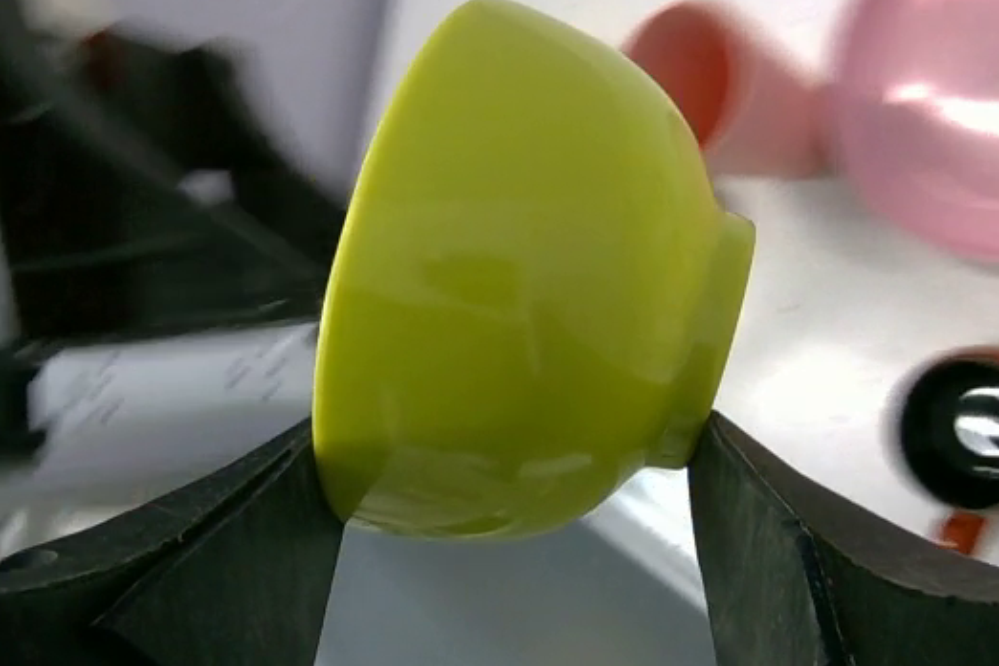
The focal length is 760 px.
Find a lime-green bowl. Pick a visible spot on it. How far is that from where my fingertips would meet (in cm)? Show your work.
Where the fingertips would meet: at (518, 425), depth ≈ 14.9 cm
Lime-green bowl: at (536, 288), depth ≈ 11.3 cm
Ahead = object depth - fingertip depth = 11.3 - 14.9 = -3.6 cm
Right of the fingertips ≈ 0.4 cm
Down from the fingertips ≈ -2.5 cm
Straight-line distance = √(ahead² + right² + down²) = √((-3.6)² + 0.4² + (-2.5)²) = 4.4 cm
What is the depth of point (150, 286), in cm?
20.4
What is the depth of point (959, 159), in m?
0.40
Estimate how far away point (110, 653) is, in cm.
6.6
